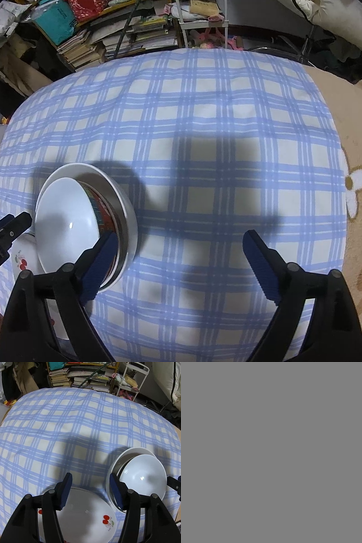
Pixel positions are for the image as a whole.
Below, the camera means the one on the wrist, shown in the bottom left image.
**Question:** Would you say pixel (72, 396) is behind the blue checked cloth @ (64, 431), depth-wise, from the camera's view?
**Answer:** Yes

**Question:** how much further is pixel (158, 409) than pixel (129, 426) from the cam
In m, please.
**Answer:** 0.493 m

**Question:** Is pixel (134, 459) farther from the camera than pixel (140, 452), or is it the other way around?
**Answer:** Pixel (140, 452)

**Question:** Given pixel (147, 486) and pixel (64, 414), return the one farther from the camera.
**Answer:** Pixel (64, 414)

